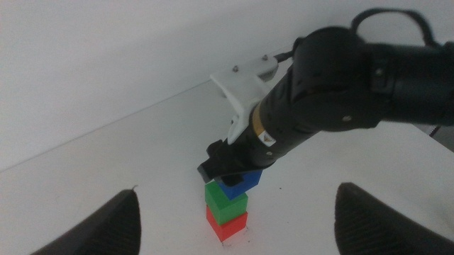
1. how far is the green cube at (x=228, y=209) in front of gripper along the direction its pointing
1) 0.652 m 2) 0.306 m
2) 0.306 m
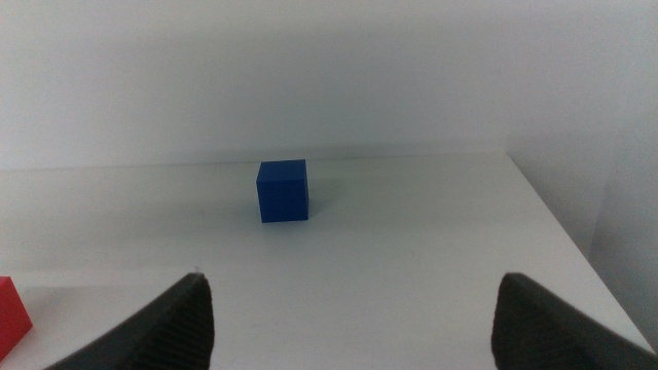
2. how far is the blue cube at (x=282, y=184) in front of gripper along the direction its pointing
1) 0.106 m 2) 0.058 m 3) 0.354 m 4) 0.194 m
3) 0.354 m
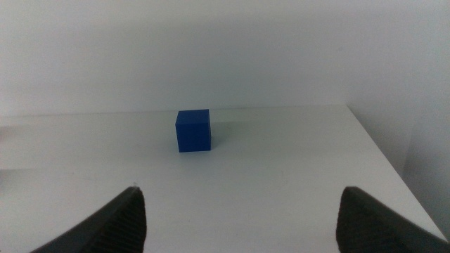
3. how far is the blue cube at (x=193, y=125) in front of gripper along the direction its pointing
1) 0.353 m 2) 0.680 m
1) 0.353 m
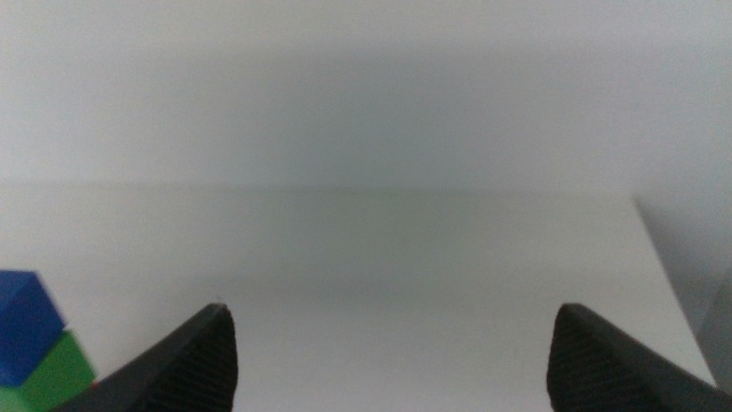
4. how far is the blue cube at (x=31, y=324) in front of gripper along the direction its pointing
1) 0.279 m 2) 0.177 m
2) 0.177 m
